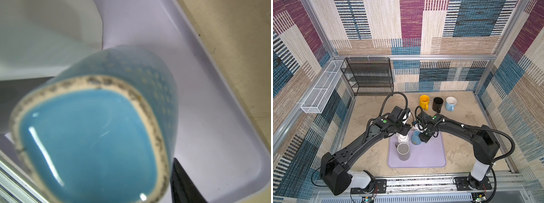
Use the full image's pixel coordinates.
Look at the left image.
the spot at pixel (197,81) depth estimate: 127 millimetres.
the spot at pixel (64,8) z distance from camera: 78 millimetres.
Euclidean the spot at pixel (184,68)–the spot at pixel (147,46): 46 millimetres.
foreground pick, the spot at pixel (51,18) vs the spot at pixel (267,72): The spot at pixel (51,18).
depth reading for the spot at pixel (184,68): 126 millimetres.
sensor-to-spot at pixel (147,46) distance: 125 millimetres.
